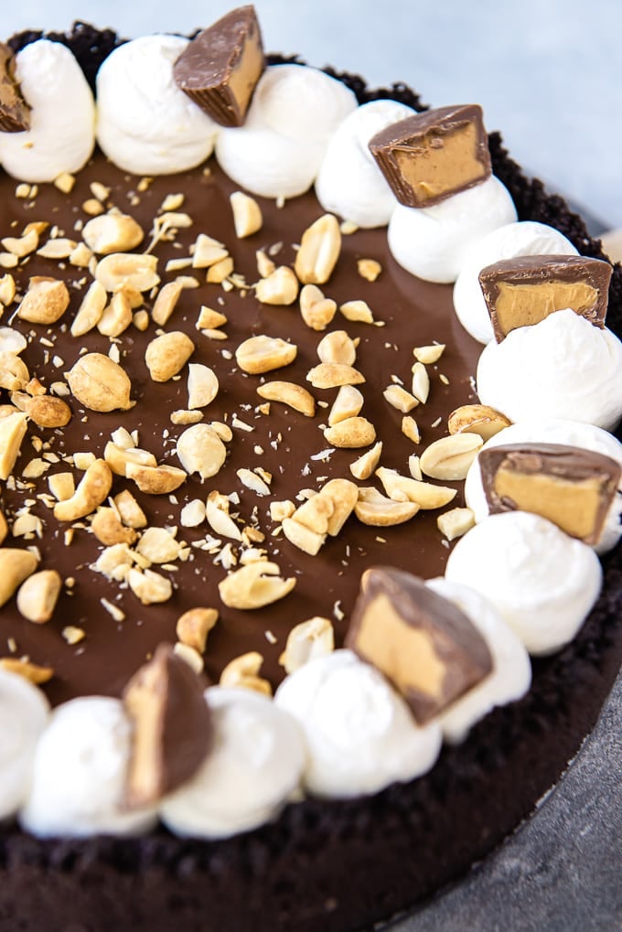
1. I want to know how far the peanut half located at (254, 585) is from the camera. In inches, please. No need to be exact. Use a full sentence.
The peanut half located at (254, 585) appears at a camera distance of 16 inches.
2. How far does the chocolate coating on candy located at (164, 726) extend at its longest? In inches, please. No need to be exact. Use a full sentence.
Judging from the image, the chocolate coating on candy located at (164, 726) is about 1 inch long.
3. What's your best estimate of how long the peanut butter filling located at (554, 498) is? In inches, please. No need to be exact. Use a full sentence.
At full length, the peanut butter filling located at (554, 498) measures close to 1 inch.
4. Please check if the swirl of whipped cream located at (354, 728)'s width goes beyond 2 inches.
no
